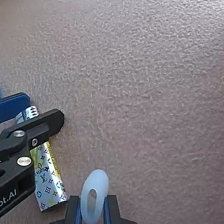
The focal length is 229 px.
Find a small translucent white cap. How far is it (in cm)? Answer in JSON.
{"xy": [93, 196], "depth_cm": 11.6}
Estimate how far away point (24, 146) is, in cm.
12.5
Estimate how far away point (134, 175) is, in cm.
14.4
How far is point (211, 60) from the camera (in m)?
0.14
